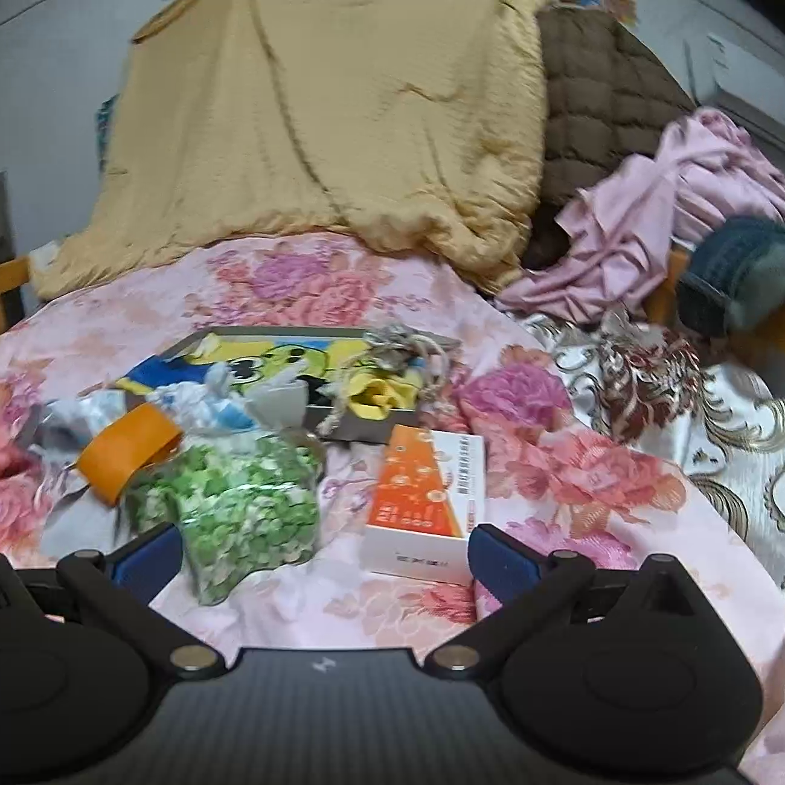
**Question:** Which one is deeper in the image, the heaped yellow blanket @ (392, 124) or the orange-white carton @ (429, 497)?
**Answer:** The heaped yellow blanket is the more distant one.

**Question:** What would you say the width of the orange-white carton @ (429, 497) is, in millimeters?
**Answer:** I'd say 75 mm.

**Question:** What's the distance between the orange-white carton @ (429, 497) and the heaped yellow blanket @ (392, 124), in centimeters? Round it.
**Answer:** Best guess: 98 cm.

